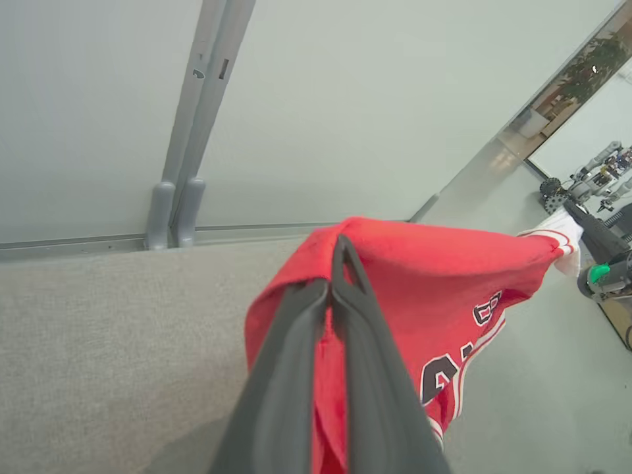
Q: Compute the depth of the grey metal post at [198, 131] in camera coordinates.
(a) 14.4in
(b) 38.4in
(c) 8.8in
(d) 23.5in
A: (d) 23.5in
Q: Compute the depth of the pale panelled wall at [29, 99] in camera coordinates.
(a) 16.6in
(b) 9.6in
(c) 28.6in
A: (a) 16.6in
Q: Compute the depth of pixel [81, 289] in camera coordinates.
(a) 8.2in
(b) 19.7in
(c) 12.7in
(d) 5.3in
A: (c) 12.7in
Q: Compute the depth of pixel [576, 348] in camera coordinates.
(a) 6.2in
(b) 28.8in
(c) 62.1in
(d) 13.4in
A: (c) 62.1in
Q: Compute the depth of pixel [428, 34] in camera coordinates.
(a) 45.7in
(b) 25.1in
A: (b) 25.1in
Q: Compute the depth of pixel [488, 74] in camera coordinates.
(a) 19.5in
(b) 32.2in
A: (b) 32.2in
